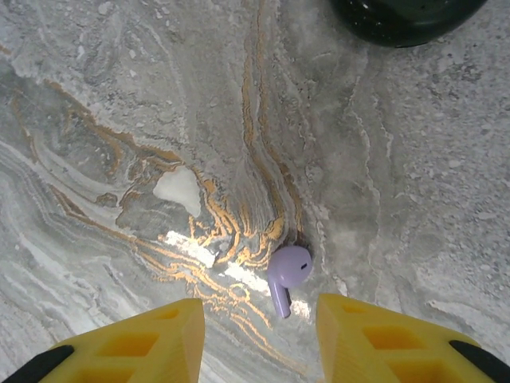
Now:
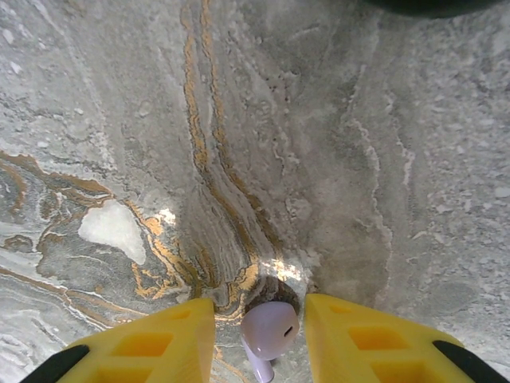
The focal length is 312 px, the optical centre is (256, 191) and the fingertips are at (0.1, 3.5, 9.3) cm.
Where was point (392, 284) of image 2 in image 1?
[381, 234]
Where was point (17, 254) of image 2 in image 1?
[103, 209]
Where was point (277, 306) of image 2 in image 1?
[296, 249]
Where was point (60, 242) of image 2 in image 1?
[138, 198]
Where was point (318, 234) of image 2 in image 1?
[327, 193]
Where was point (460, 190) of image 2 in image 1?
[425, 162]
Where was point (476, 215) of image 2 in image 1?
[437, 180]
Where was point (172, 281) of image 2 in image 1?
[218, 231]
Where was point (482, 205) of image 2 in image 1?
[441, 173]
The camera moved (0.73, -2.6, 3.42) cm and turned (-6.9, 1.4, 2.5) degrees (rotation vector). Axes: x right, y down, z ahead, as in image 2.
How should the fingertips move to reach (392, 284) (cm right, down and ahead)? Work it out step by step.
In image 1: (381, 234)
Lens distortion: small
Corrected for the turn = (381, 234) rotated by (6.9, -1.4, -2.5) degrees = (372, 191)
Shift in y = 191 − 284 = -93 px
Pixels from centre = 191 − 191 = 0 px
Depth = (focal length × move down − pixels from centre × move ahead) / shift = (312 × (-2.6) − 0 × 3.42) / (-93) = (-811.2 − 0) / (-93) = -811.2 / (-93) = 8.7 cm
Right of the camera = (x − centre x) × depth / focal length = (392 − 256) × 8.7 / 312 = 3.8 cm
Down from the camera = (y − centre y) × depth / focal length = (284 − 191) × 8.7 / 312 = 2.6 cm
From the fingertips = (right, down, depth) − fingertips = (3.8, 2.6, 8.7) − (0.1, 3.5, 9.3) = (3.7, -0.9, -0.6) cm
If I closed now, would that point be between the fingertips? maybe
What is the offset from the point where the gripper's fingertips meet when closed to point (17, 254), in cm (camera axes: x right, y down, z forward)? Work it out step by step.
In image 1: (103, 209)
Lens distortion: small
Corrected for the turn = (103, 209) rotated by (6.9, -1.4, -2.5) degrees = (94, 178)
Shift in x = 94 − 17 = 77 px
Pixels from centre = 94 − 256 = -162 px
Depth = (focal length × move right − pixels from centre × move ahead) / shift = (312 × 0.73 − (-162) × 3.42) / 77 = (227.76 − (-554.04)) / 77 = 781.8 / 77 = 10.2 cm
Right of the camera = (x − centre x) × depth / focal length = (17 − 256) × 10.2 / 312 = -7.8 cm
Down from the camera = (y − centre y) × depth / focal length = (254 − 191) × 10.2 / 312 = 2.1 cm
From the fingertips = (right, down, depth) − fingertips = (-7.8, 2.1, 10.2) − (0.1, 3.5, 9.3) = (-7.9, -1.4, 0.9) cm
If I closed now, would that point be between the fingertips? no
